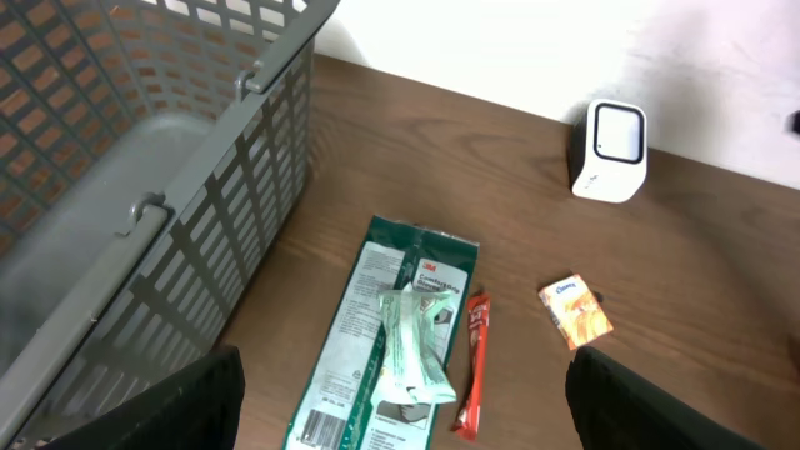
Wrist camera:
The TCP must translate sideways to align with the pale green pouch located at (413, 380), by 1.1 centimeters to the right.
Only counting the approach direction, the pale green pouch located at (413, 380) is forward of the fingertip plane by 21.4 centimeters.
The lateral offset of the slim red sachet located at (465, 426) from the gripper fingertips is 6.3 centimeters to the right.
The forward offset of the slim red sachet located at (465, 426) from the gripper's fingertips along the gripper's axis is 20.1 centimeters.
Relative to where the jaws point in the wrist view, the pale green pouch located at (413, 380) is 23.3 centimeters down.
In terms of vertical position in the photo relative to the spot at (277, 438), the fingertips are further up.
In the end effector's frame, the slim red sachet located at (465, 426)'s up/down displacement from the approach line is 28.3 centimeters down.
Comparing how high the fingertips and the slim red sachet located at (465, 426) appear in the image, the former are higher.
